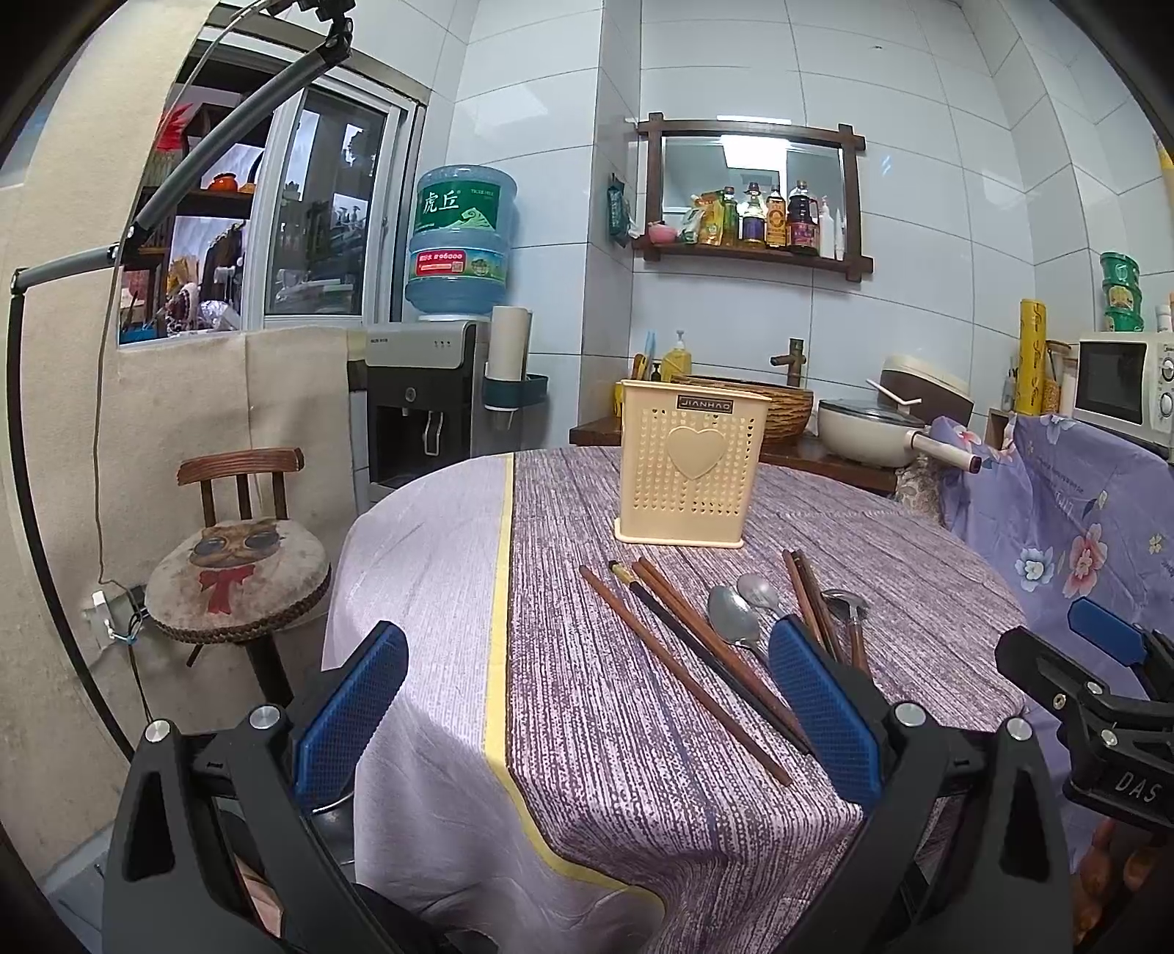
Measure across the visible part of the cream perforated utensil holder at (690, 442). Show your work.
Actual size ≈ 13.2 cm
Opposite edges: (621, 460), (756, 469)
Size in the image = sqrt((756 - 621)^2 + (469 - 460)^2) = 135 px
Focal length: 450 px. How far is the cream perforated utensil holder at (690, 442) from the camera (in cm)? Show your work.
Distance from the camera = focal length * actual size / size in the image = 450 * 13.2 / 135 = 44.0 cm
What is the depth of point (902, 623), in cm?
29.8
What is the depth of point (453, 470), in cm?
65.1
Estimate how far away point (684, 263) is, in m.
1.31
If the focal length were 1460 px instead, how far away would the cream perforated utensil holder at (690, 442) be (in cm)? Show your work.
Distance from the camera = focal length * actual size / size in the image = 1460 * 13.2 / 135 = 142.8 cm
